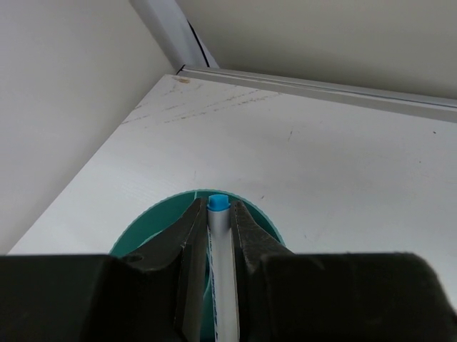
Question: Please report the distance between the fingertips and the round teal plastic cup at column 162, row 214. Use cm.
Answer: 9.9 cm

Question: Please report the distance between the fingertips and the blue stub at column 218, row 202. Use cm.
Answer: 0.9 cm

